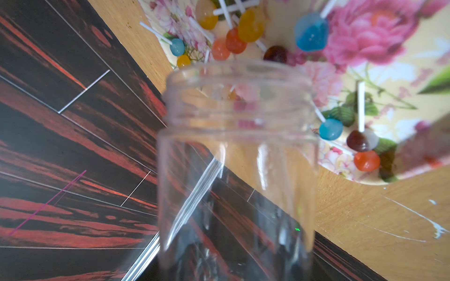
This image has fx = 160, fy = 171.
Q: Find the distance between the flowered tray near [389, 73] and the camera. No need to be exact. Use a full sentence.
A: From where the picture was taken, the flowered tray near [389, 73] is about 7 cm away.
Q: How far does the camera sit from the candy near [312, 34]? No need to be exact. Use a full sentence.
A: In this image, the depth of the candy near [312, 34] is roughly 7 cm.
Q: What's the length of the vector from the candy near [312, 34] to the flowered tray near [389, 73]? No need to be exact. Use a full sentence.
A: Measured point to point, the candy near [312, 34] and the flowered tray near [389, 73] are 4 cm apart.
